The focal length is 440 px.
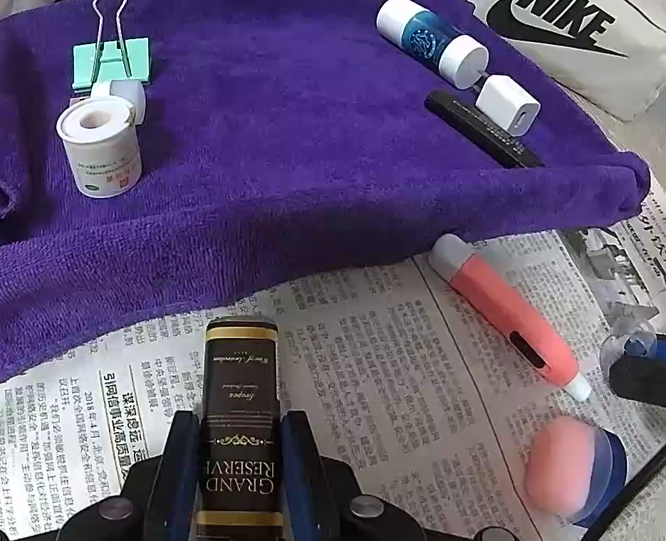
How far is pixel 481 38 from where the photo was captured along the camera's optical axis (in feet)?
0.93

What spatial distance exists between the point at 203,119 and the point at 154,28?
100 mm

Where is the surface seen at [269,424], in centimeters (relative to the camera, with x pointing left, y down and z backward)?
(1.6, 4.2, -11.3)

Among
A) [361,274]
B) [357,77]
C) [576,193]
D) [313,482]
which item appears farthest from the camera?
[357,77]

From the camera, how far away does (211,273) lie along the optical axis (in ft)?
0.42

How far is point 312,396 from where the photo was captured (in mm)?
133

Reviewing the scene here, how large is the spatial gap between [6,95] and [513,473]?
0.26 m

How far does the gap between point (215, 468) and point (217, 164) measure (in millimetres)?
122

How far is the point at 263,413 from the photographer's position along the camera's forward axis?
115 millimetres

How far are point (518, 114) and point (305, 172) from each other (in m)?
0.14

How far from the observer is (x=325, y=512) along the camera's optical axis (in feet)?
0.24

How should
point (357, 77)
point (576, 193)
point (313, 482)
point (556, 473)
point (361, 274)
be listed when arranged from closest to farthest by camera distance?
point (313, 482) < point (556, 473) < point (361, 274) < point (576, 193) < point (357, 77)

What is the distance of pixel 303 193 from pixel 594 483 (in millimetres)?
136

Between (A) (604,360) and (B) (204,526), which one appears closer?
(B) (204,526)

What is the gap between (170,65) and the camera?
0.21 meters

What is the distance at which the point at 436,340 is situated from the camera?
156 millimetres

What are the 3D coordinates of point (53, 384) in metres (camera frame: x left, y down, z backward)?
(0.086, 0.035, -0.113)

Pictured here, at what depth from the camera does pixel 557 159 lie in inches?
9.65

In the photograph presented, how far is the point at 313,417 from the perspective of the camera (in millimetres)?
129

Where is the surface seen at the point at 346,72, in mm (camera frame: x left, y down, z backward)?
(-13, -118, -243)

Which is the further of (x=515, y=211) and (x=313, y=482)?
(x=515, y=211)

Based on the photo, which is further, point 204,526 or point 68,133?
point 68,133
